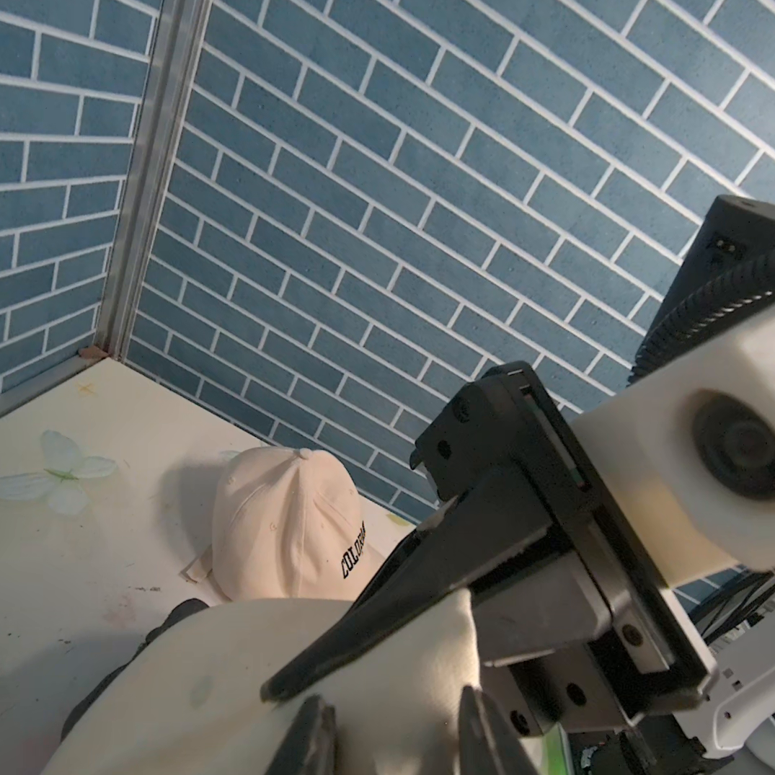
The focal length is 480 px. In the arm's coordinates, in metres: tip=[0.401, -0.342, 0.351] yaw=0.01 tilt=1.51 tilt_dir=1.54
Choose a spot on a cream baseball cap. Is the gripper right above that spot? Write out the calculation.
Cream baseball cap: pixel (290, 547)
Where the gripper would land: (396, 698)
Gap right in the picture: about 0.023 m (measured in the arm's xy plane; from this camera angle, the point appears left of the landing spot)
Gap up in the picture: about 0.299 m
Picture right, in the arm's axes = (cos(yaw), sin(yaw)) = (cos(0.01), sin(0.01)) = (1.000, 0.010)
Picture up, in the arm's axes = (-sin(yaw), cos(yaw)) = (-0.010, 1.000)
Move = gap right * picture right + gap up * picture up = 0.023 * (1.000, 0.010) + 0.299 * (-0.010, 1.000) = (0.020, 0.299) m
Target = tip + move = (0.401, -0.342) + (0.020, 0.299) = (0.421, -0.043) m
Distance to move = sqrt(0.020^2 + 0.299^2) = 0.300 m
Lined up (within 0.02 m)? 0.300 >= 0.02, so no
